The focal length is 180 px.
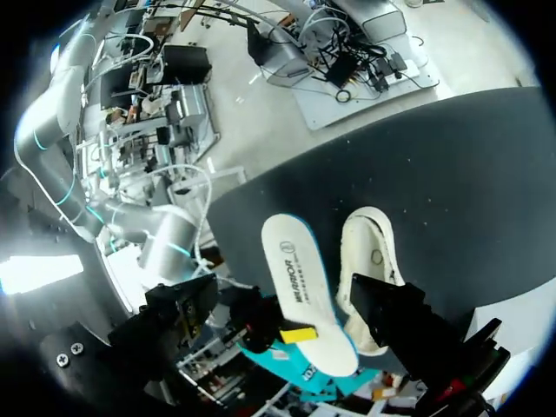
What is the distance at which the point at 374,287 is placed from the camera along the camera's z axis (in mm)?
77

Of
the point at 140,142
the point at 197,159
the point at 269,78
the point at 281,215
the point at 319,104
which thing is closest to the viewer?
the point at 281,215

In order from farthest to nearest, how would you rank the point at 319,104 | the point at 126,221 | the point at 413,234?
the point at 319,104
the point at 126,221
the point at 413,234

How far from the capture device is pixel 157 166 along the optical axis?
261.1 cm

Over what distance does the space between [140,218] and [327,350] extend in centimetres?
41.5

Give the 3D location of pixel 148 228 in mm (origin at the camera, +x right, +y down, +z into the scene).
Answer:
(-272, 31, 297)

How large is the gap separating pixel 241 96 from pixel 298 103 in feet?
2.11

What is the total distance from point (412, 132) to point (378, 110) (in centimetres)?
74.3

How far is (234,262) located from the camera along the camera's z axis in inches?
25.52

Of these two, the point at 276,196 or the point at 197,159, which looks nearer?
the point at 276,196

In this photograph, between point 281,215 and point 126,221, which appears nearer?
point 281,215

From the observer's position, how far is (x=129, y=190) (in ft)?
10.37

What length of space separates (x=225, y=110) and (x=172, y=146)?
924mm

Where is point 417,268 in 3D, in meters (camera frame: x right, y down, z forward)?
(0.230, 0.094, 0.243)

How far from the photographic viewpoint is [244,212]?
0.49 meters

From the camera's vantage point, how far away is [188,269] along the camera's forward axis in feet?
1.06

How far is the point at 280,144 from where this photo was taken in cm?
121.9

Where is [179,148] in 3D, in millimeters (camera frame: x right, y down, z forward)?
(-1500, -930, 2235)

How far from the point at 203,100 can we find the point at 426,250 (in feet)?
6.86

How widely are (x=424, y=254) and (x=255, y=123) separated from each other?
1.38 metres

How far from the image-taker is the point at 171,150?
8.208 ft

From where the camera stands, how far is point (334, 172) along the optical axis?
0.29 meters

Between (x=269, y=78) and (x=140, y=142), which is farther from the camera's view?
(x=140, y=142)
